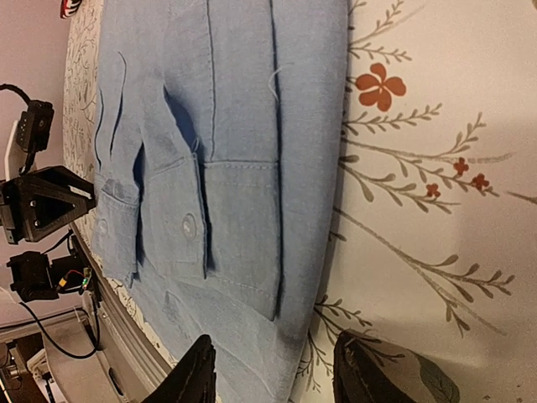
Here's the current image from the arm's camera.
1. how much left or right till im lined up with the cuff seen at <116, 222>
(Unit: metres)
Left: 0.114 metres.
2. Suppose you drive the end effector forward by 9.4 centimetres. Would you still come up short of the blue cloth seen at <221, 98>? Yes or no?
No.
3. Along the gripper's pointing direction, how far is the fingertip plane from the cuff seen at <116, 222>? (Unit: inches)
4.1 inches.
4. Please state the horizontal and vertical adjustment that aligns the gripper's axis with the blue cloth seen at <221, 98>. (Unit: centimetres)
Left: 2.0 centimetres and up: 7.8 centimetres.
